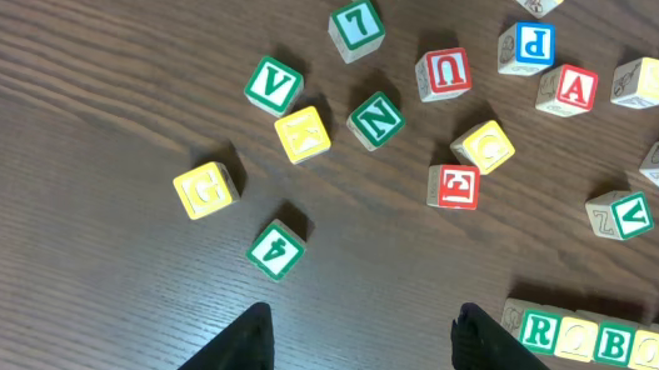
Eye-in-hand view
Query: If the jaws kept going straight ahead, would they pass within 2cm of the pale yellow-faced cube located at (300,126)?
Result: no
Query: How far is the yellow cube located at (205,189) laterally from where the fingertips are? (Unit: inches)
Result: 4.0in to the left, roughly.
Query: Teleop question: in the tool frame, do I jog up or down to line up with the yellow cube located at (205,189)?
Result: Go down.
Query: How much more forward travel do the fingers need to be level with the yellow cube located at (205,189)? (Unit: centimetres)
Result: Close to 16.7cm.
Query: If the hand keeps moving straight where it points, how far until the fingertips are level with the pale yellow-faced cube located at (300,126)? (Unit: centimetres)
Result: 19.3cm from the fingertips.
